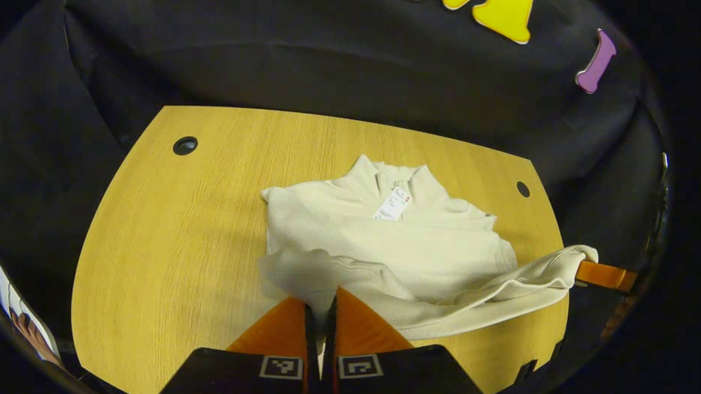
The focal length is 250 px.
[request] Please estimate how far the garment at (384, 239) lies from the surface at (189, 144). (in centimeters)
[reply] 44.5
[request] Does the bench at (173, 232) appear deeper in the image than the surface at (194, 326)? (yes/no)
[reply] Yes.
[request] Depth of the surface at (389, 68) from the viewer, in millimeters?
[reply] 468
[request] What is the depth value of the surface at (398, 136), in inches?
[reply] 22.0
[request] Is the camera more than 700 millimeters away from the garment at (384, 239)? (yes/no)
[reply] No.
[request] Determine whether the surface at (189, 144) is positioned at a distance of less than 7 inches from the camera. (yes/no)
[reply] No.
